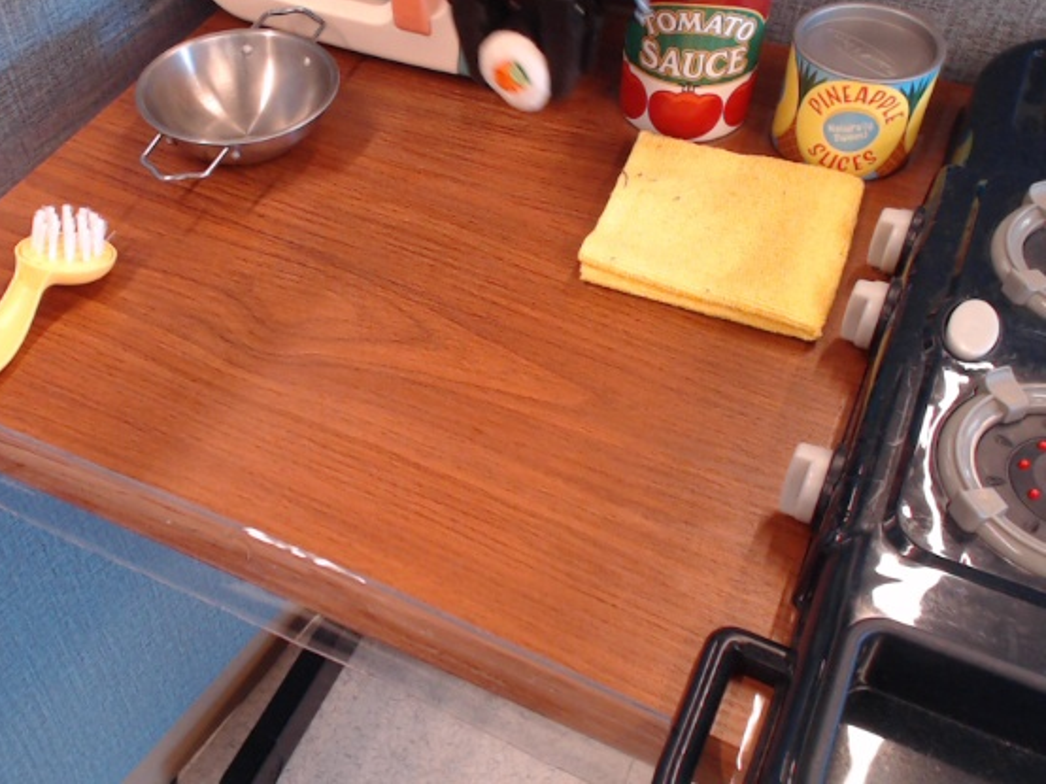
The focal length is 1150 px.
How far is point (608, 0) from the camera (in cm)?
44.5
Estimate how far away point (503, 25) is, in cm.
49.4
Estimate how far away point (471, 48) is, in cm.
48.5
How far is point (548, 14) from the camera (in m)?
0.452
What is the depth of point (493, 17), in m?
0.484
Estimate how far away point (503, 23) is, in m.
0.493
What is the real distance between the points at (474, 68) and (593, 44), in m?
0.051
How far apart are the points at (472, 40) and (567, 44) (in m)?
0.044
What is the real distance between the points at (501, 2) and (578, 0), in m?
0.053
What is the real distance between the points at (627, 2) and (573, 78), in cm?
4.1
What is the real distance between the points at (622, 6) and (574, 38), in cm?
2.2
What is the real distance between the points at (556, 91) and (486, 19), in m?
0.042
